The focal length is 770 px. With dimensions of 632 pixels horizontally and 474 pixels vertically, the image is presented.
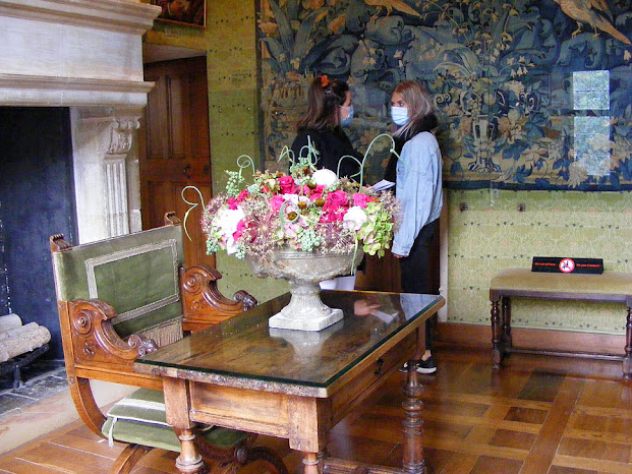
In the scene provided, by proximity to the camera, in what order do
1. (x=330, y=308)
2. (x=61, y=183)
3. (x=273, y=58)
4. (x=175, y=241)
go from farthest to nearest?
(x=273, y=58) > (x=61, y=183) > (x=175, y=241) > (x=330, y=308)

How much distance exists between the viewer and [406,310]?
297 centimetres

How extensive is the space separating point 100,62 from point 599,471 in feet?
10.8

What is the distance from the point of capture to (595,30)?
487cm

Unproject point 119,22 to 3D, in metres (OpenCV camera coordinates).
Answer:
(-1.11, -1.22, 4.35)

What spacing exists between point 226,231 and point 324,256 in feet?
1.14

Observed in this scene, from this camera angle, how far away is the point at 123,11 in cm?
431

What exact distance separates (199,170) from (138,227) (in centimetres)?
169

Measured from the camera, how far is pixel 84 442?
12.6ft

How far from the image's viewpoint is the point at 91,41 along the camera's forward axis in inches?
166

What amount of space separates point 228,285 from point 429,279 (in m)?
2.15

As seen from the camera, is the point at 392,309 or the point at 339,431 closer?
the point at 392,309

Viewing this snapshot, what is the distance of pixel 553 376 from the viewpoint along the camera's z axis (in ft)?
15.4

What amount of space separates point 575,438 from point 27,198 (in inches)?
130

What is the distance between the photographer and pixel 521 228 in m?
5.22

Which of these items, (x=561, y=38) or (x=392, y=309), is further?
(x=561, y=38)

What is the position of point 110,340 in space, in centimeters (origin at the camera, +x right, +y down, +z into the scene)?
(-76, 38, 282)

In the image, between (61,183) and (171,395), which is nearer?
(171,395)

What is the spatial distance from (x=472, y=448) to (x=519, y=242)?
1.95 meters

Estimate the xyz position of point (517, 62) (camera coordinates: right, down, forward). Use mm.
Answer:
(1332, -1154, 5067)

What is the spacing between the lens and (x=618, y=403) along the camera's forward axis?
423cm

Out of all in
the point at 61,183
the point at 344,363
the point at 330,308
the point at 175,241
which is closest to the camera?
the point at 344,363

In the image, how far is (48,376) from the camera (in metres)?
4.56
